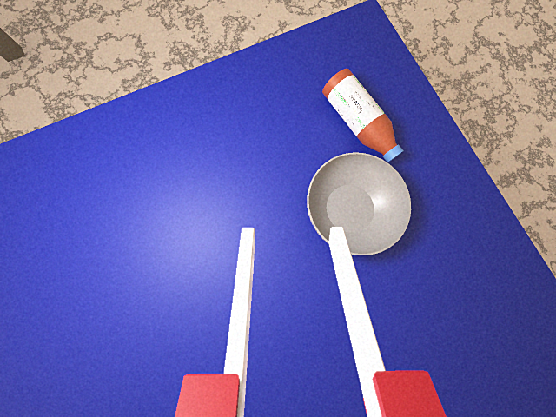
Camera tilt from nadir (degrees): 12 deg
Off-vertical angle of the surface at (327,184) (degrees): 52 deg
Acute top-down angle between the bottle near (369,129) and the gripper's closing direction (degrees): 56 deg
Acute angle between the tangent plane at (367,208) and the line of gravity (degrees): 90 deg
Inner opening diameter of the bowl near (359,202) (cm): 15.2 cm
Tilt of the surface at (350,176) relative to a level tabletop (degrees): 36 deg
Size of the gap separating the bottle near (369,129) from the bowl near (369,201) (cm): 1.8 cm
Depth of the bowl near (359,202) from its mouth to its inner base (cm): 4.7 cm
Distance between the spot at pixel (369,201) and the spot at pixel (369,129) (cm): 11.6 cm
